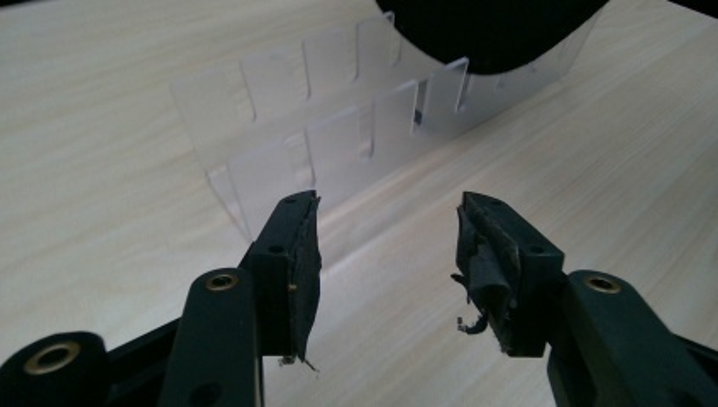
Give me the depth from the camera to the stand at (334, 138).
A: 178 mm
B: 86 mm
A: 178 mm

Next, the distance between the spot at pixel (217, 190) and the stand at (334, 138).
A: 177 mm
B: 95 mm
B: 95 mm

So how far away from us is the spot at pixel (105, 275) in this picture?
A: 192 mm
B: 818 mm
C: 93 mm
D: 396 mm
A: 192 mm

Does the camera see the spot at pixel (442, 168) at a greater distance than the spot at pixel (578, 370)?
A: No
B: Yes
B: Yes

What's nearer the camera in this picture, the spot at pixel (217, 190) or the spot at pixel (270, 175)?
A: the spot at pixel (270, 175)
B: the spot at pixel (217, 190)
A: the spot at pixel (270, 175)

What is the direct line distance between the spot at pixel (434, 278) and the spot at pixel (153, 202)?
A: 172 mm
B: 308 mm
A: 172 mm

